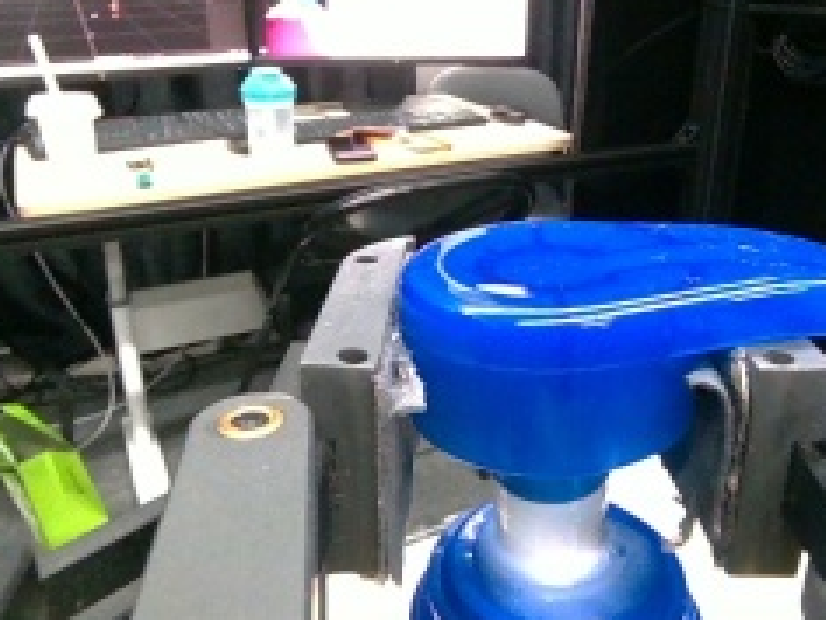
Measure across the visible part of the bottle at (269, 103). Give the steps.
True size ≈ 14.8 cm
Edge pixels: (269, 68), (269, 155)
Apparent size = 155 - 68 = 87 px
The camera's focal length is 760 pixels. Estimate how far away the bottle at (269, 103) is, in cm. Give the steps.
Depth = focal length · true size / apparent size = 760 · 14.8 / 87 = 129.3 cm
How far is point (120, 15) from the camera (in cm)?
141.3
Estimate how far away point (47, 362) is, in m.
1.943
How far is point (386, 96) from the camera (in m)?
2.106
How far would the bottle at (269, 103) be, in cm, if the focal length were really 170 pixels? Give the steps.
Depth = focal length · true size / apparent size = 170 · 14.8 / 87 = 28.9 cm
